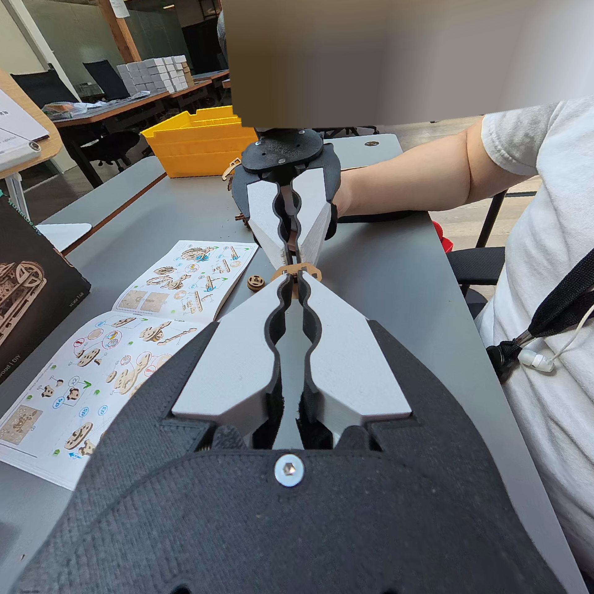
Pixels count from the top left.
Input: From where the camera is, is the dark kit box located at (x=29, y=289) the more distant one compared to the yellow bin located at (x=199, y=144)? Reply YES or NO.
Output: NO.
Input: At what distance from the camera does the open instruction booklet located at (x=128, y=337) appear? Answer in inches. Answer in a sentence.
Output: From the viewpoint of this photo, the open instruction booklet located at (x=128, y=337) is 10.0 inches away.
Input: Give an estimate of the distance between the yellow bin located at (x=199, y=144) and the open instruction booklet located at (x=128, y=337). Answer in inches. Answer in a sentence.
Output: The open instruction booklet located at (x=128, y=337) lies at a distance from the yellow bin located at (x=199, y=144) of about 18.6 inches.
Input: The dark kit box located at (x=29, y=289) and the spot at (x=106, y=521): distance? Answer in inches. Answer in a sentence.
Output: distance from the dark kit box located at (x=29, y=289) to the spot at (x=106, y=521) is roughly 13.5 inches
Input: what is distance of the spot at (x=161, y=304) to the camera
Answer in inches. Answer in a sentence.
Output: Relative to the camera, the spot at (x=161, y=304) sits at a depth of 11.6 inches.
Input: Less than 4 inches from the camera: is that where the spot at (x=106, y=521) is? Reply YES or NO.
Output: YES.
